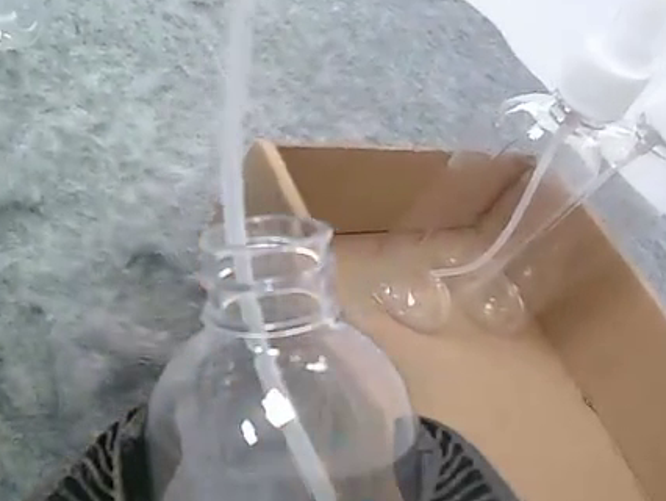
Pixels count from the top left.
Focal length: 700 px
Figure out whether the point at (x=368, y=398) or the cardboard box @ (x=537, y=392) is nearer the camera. the point at (x=368, y=398)
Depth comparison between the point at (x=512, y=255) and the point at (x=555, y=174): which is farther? the point at (x=512, y=255)
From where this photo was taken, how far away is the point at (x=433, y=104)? 41.2 centimetres
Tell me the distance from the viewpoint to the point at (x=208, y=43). 34.2 centimetres
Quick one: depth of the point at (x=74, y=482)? 10.0 centimetres
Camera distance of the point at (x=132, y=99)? 29.2 centimetres
